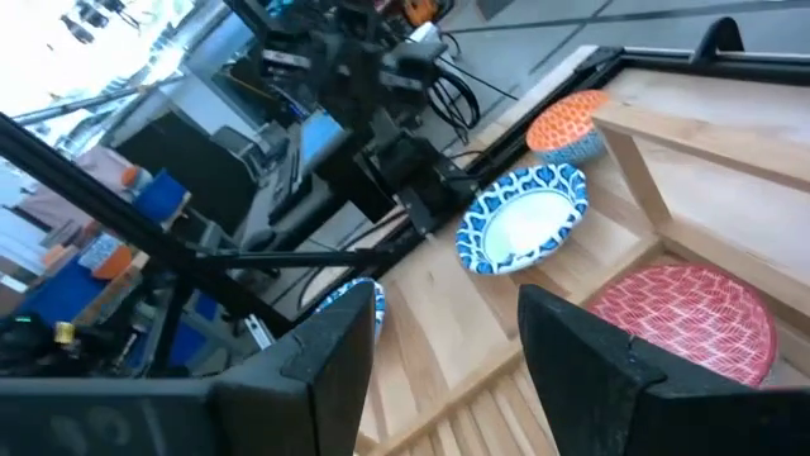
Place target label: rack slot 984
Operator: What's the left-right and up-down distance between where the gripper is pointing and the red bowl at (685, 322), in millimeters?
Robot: 177 to the right / 103 down
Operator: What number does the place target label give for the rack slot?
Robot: The label gives rack slot 984.
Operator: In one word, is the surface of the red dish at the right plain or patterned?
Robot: Patterned
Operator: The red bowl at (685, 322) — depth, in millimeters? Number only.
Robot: 281
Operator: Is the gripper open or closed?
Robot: The gripper is open.
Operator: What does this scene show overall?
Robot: A gripper with dark fingers is held over a wooden rack or tray holding several patterned dishes. Behind it are black metal framing, cables and a cluttered indoor workspace with more dishes and blue containers.
